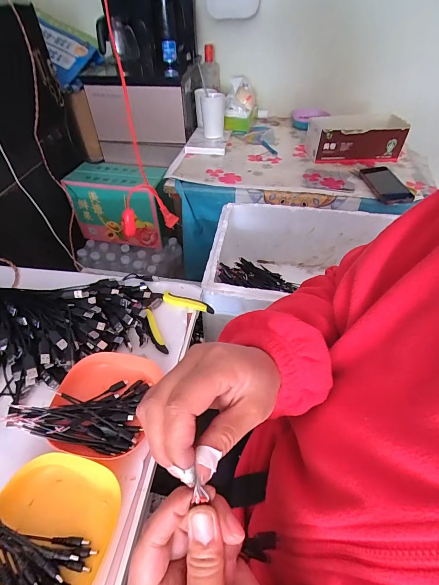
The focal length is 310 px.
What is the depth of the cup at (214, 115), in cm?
100.4
